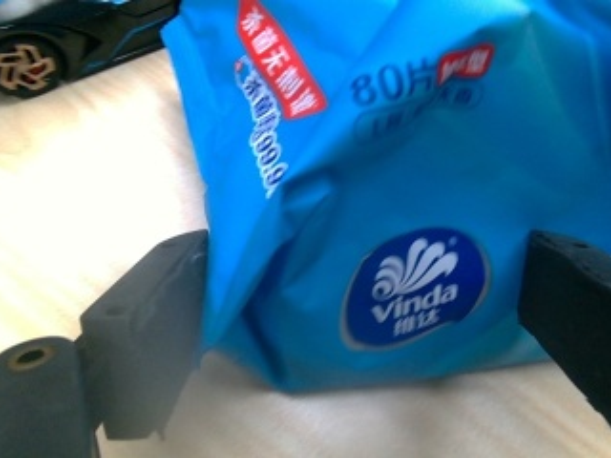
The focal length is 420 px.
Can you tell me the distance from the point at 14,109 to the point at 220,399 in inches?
4.66

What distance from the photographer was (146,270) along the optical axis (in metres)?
0.074

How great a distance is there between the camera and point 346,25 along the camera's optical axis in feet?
0.294

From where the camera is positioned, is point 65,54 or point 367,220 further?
point 65,54

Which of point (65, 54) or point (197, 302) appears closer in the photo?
point (197, 302)

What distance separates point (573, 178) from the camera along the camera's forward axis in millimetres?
84

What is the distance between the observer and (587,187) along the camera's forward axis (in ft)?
0.279

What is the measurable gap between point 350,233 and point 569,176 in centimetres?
4.9

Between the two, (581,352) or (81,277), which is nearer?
(581,352)

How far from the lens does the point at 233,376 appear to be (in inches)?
4.28

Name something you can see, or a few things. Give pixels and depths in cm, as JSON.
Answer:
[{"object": "pack", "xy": [403, 172], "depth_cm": 7.4}, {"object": "car", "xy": [31, 44], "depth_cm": 13.5}]

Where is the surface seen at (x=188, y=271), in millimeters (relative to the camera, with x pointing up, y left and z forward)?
(-8, 22, 78)

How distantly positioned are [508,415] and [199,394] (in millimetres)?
83

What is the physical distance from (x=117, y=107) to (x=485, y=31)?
128mm

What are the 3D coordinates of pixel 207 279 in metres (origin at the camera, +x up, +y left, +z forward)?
(-0.009, 0.018, 0.077)

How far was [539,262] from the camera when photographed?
0.259 ft

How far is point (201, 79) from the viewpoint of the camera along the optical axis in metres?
0.123

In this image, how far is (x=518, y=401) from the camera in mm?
113
